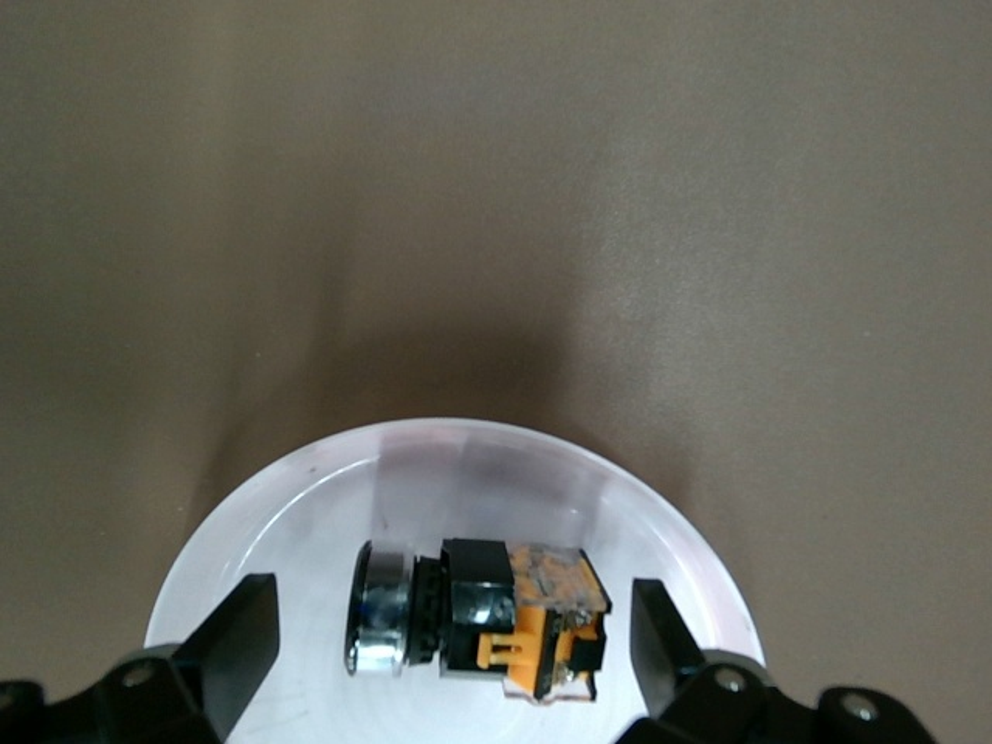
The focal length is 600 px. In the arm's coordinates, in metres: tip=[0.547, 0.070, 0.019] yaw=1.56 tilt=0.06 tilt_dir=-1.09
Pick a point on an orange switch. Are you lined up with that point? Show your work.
Orange switch: at (496, 617)
Spot straight below the gripper: (460, 592)
Offset right in the picture ≈ 0.010 m
Offset up in the picture ≈ -0.002 m
Picture right, in the arm's axes = (cos(yaw), sin(yaw)) = (cos(1.56), sin(1.56)) = (0.011, 1.000)
Picture up, in the arm's axes = (-sin(yaw), cos(yaw)) = (-1.000, 0.011)
Move = offset right · picture right + offset up · picture up = 0.010 · (0.011, 1.000) + (-0.002) · (-1.000, 0.011) = (0.002, 0.010) m
Goal = tip + move = (0.547, 0.070) + (0.002, 0.010) = (0.549, 0.080) m
Distance to move = √(0.002² + 0.010²) = 0.010 m
Lined up (within 0.02 m)? 0.010 < 0.02, so yes
